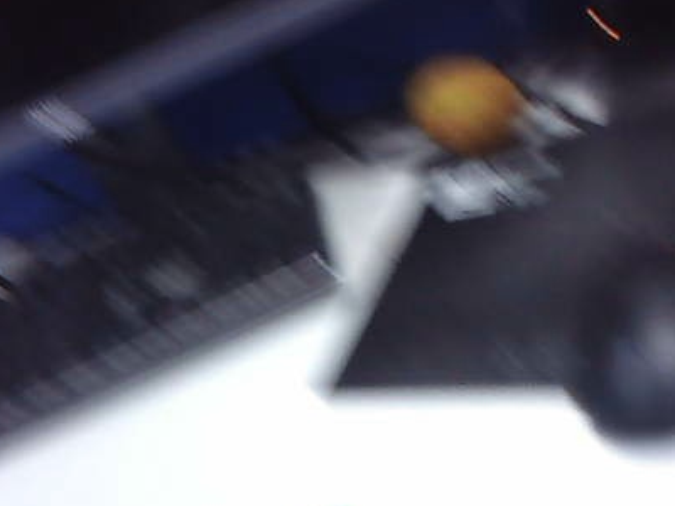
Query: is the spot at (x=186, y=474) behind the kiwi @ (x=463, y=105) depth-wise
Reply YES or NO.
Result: NO
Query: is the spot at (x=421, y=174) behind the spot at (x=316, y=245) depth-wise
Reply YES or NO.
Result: YES
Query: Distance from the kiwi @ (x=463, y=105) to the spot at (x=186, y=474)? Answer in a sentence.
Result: distance from the spot at (x=186, y=474) to the kiwi @ (x=463, y=105) is roughly 26.6 cm
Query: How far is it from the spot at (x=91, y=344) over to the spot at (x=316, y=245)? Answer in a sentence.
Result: distance from the spot at (x=91, y=344) to the spot at (x=316, y=245) is roughly 13.9 cm
